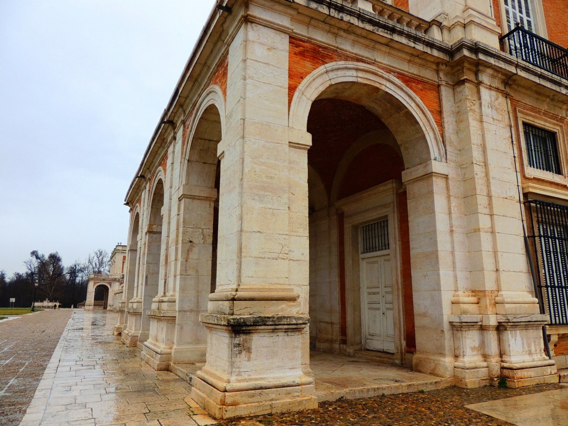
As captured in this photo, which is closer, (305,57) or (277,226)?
(277,226)

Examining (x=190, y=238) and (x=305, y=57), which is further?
(x=190, y=238)

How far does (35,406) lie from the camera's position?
4922mm

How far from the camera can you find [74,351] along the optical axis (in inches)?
395

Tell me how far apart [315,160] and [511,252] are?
513 cm

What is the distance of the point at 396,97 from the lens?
6.91 m

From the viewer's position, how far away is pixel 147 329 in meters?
11.3

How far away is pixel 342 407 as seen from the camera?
4801 mm

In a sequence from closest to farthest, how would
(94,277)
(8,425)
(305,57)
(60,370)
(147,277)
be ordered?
(8,425) < (305,57) < (60,370) < (147,277) < (94,277)

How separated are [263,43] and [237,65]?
19.2 inches

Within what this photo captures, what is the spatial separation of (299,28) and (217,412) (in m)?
5.43

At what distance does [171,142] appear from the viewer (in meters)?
10.2

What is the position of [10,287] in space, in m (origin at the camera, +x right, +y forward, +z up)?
(-51.99, 76.56, -14.20)

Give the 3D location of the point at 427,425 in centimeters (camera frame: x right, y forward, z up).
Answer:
(151, 425, -224)

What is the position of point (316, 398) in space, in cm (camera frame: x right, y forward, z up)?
(39, 477, -220)

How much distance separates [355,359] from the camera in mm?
8328

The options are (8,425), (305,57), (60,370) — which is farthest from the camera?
(60,370)

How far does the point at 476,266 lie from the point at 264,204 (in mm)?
3815

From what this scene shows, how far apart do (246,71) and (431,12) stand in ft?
16.5

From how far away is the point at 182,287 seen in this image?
783 cm

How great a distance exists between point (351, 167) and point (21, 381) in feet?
25.5

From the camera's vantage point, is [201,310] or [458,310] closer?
[458,310]

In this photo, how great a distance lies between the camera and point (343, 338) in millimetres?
9383
